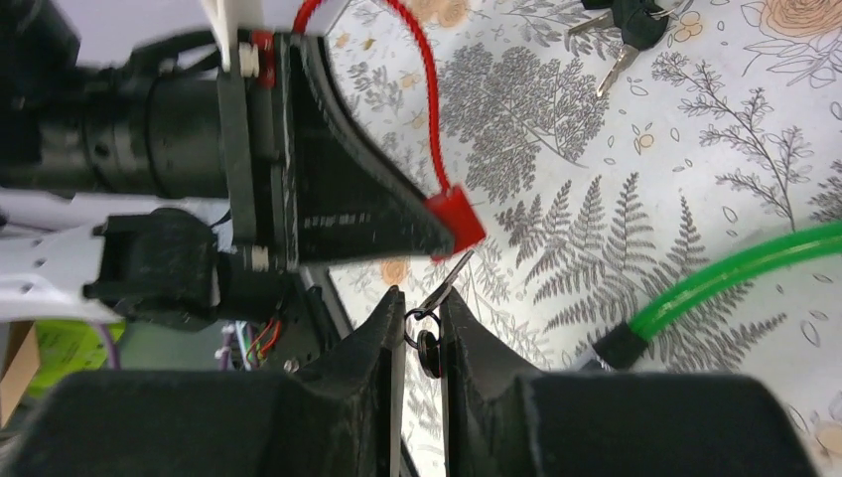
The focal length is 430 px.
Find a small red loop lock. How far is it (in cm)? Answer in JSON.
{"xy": [448, 204], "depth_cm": 21.9}
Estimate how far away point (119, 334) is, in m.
0.67
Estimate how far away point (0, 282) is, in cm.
29.1
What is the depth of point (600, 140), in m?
0.25
